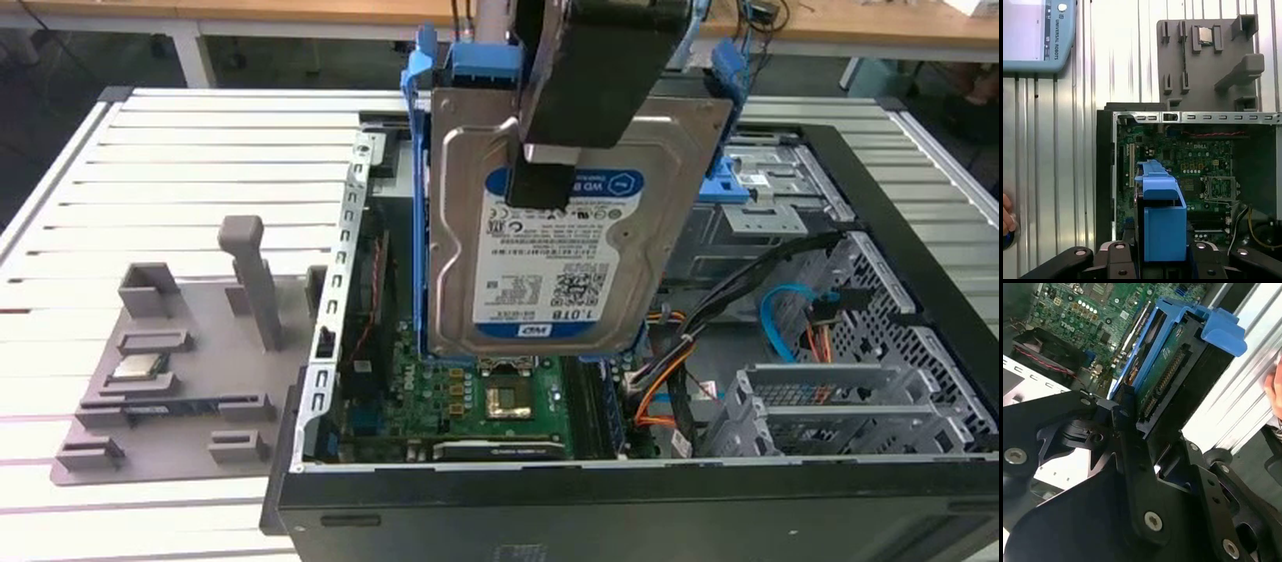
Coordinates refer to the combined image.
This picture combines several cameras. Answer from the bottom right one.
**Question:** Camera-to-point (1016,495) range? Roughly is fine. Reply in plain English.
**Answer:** Close to 64 mm.

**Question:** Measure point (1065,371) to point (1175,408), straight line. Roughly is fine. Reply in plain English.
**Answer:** Around 237 mm, point to point.

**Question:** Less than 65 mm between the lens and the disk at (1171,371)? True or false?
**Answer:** false

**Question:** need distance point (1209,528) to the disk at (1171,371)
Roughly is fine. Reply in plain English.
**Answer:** The distance is about 70 mm.

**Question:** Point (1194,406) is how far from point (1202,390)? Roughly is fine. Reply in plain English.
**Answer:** About 10 mm.

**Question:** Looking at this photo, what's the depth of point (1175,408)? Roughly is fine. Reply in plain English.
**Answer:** Looks like 119 mm.

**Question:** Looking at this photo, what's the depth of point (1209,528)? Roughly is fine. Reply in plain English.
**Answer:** The depth is 73 mm.

